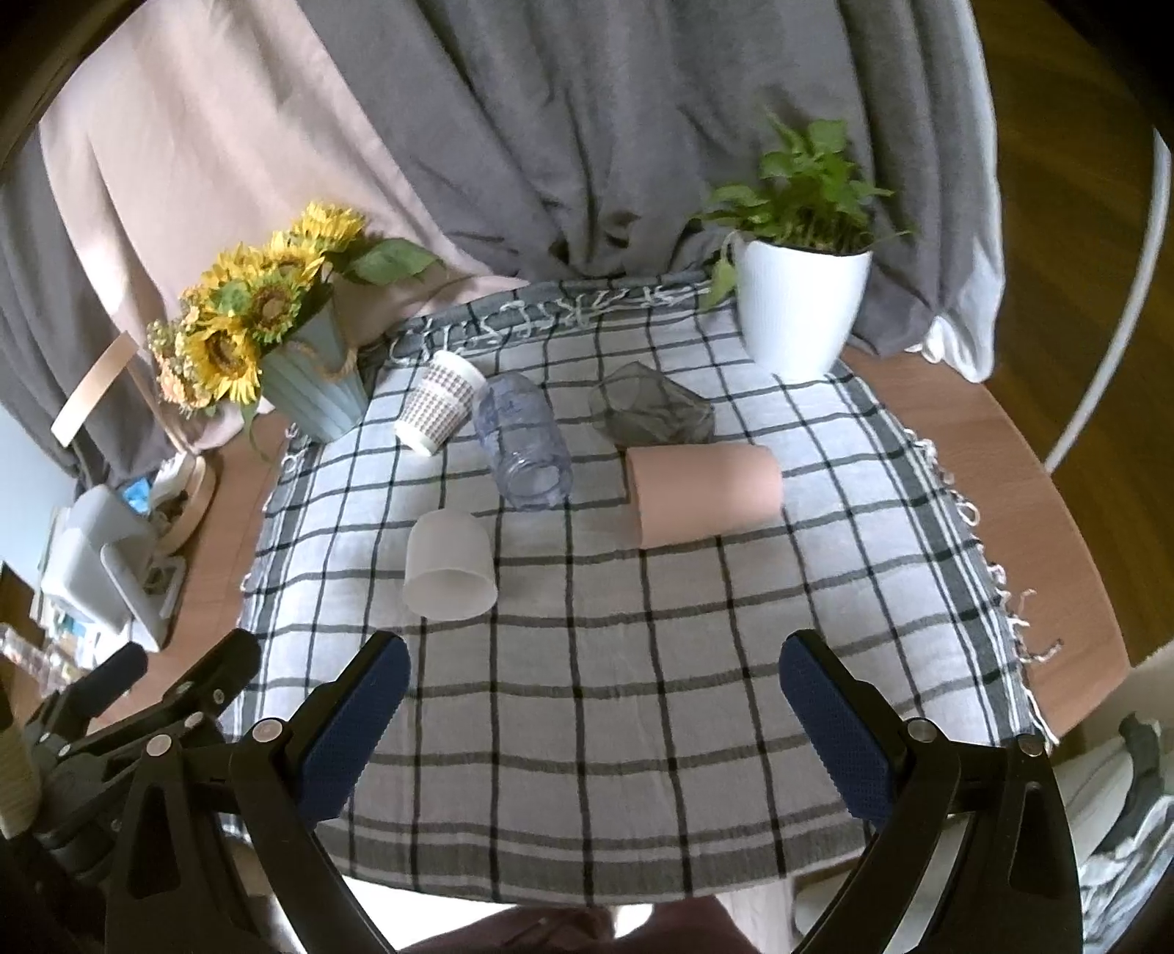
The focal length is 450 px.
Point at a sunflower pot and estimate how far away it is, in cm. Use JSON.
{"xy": [312, 382], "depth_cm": 42.6}
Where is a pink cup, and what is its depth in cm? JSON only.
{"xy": [690, 492], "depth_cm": 30.0}
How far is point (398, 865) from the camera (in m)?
0.221
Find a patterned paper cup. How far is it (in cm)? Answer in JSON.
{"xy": [438, 405], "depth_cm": 42.2}
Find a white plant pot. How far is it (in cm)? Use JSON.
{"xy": [797, 299], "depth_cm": 35.3}
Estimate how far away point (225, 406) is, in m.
0.590
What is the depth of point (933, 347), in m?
0.419
